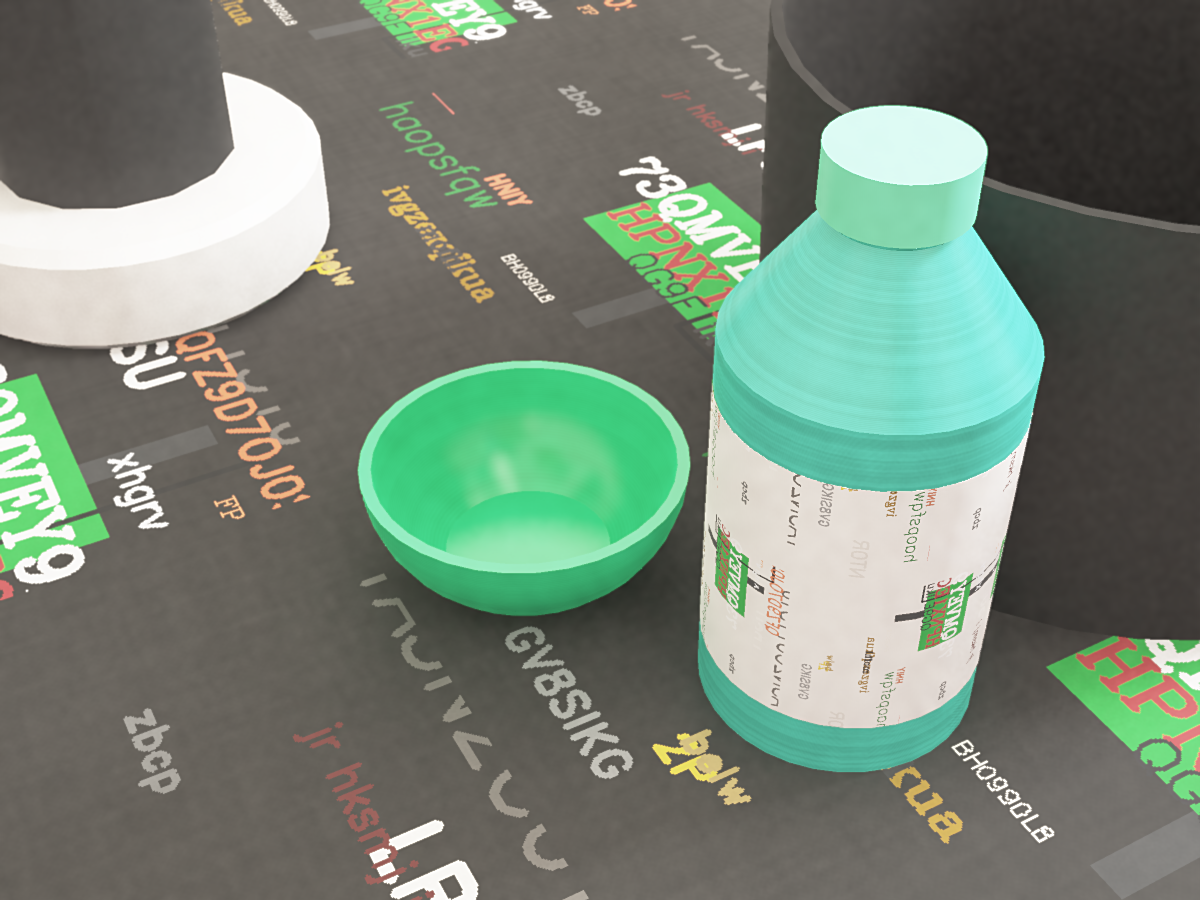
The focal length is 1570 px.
Give me the depth of the bottle at 864,455. Answer: 0.294 meters.
what is distance of the bowl at 524,484 to the camera Answer: 0.420 meters.
Depth check: is pixel 225,247 in front of pixel 847,360 from the camera's point of view? Answer yes or no. Answer: No.
Please compare pixel 232,105 and pixel 245,536 and say which is nearer to the camera. Answer: Pixel 245,536.
How far is the bowl at 524,484 away from pixel 245,536? Answer: 0.074 meters.
farther from camera: pixel 911,653 or pixel 463,274? Answer: Pixel 463,274.
Is it more than 0.6 meters from the camera to pixel 976,698? Answer yes or no. Answer: No.
